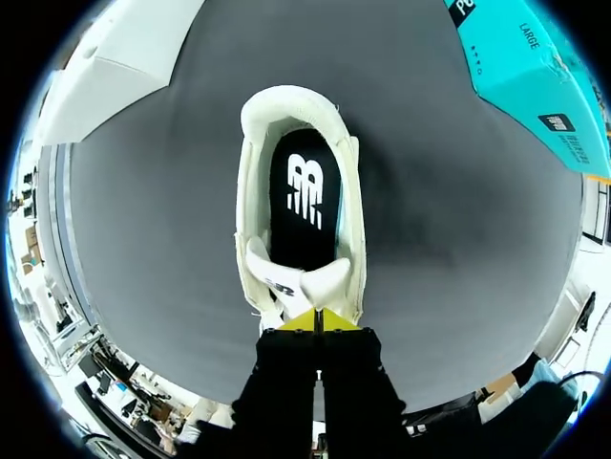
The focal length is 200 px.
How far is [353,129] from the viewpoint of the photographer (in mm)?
173

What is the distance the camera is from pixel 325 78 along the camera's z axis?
15.8 cm

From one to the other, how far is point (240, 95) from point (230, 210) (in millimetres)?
128

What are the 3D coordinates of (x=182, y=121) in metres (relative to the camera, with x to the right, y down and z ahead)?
(-0.163, -0.135, 0.169)

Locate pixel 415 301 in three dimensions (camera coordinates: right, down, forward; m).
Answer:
(0.122, 0.084, 0.225)

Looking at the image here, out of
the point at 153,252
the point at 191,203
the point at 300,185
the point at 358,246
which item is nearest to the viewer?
the point at 358,246

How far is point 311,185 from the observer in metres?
0.152

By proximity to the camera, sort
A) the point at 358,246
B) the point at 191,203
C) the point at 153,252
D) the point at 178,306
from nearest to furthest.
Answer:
the point at 358,246 → the point at 191,203 → the point at 153,252 → the point at 178,306

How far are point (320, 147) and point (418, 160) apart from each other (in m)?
0.109

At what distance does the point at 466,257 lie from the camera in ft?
0.681

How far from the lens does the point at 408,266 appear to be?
21.2 centimetres

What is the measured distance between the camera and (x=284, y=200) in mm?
158

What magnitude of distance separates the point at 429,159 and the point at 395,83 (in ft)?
0.294

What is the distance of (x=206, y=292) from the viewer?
230mm

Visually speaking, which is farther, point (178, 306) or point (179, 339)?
point (179, 339)

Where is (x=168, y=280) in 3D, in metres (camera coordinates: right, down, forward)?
(-0.224, 0.067, 0.229)

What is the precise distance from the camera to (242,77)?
0.156 meters

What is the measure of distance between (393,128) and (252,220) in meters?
0.159

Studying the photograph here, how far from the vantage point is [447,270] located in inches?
8.37

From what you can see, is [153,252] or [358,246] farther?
[153,252]

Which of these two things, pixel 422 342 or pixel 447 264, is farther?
pixel 422 342

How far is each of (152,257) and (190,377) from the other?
1.059 feet

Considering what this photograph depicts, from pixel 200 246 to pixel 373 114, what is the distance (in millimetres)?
242
